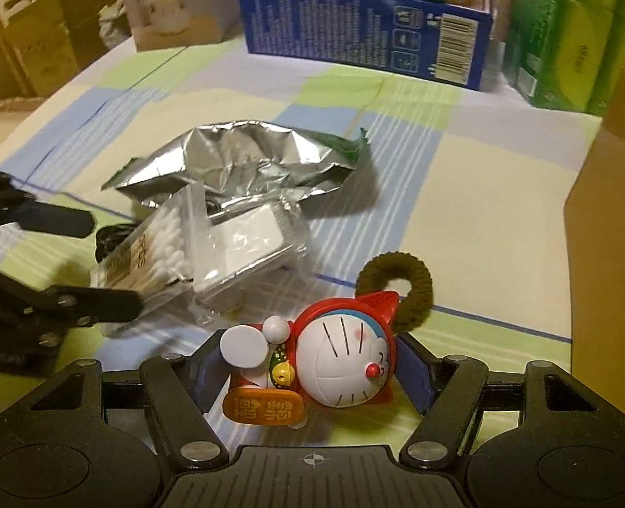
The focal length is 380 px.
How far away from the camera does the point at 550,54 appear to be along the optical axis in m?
0.297

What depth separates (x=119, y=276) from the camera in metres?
0.203

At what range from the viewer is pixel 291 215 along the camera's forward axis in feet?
0.740

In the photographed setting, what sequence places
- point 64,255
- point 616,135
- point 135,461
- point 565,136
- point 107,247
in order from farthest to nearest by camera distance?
1. point 565,136
2. point 64,255
3. point 107,247
4. point 616,135
5. point 135,461

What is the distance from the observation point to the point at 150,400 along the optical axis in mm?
74

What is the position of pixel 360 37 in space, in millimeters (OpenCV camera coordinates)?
(50, -228, 362)

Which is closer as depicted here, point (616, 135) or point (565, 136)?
point (616, 135)

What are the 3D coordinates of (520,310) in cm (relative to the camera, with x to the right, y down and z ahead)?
(12.7, 3.5, 21.1)

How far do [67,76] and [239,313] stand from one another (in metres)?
1.147

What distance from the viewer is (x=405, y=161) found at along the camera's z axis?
0.293 metres

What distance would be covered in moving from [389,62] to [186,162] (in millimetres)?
253

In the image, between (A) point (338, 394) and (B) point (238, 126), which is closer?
(A) point (338, 394)

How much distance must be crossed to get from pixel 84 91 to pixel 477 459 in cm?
54.2

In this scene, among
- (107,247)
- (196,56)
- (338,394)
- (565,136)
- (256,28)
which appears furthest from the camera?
(196,56)

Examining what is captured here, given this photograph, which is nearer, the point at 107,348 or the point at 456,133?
the point at 107,348

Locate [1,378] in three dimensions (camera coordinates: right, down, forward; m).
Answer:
(-0.210, 0.085, 0.190)

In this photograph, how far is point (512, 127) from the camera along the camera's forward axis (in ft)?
1.052

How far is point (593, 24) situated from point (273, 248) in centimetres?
38.0

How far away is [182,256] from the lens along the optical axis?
0.640 feet

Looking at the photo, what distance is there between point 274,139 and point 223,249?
95 millimetres

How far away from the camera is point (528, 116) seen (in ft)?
1.091

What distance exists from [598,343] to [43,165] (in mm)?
479

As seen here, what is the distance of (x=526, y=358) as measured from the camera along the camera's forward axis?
19.3 cm
